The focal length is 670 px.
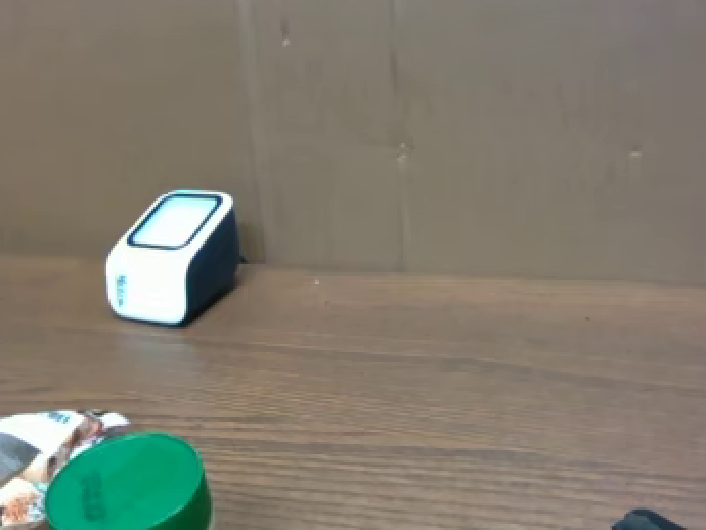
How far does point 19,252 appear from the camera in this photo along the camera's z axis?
83.5cm

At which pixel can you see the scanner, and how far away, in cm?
[172,256], 56.9 cm

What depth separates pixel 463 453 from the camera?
399 mm

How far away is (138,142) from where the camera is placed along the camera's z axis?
70.3 centimetres

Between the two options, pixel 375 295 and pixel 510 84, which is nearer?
pixel 510 84

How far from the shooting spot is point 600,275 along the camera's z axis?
61.0cm

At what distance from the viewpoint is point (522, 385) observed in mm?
461

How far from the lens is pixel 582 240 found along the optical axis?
0.60 metres

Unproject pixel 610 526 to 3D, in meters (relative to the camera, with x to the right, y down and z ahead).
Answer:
(0.129, 0.132, 0.339)

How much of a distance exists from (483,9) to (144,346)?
0.39 metres

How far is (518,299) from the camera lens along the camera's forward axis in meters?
0.59

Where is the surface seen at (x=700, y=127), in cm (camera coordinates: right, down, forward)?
(26.7, -10.5, 54.2)

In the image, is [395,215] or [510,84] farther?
[395,215]

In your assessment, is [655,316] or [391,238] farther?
[391,238]

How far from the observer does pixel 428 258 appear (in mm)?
650

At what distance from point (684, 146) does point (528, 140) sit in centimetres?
11.7

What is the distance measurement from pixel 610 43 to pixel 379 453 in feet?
1.19

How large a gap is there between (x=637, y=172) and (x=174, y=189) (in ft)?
1.47
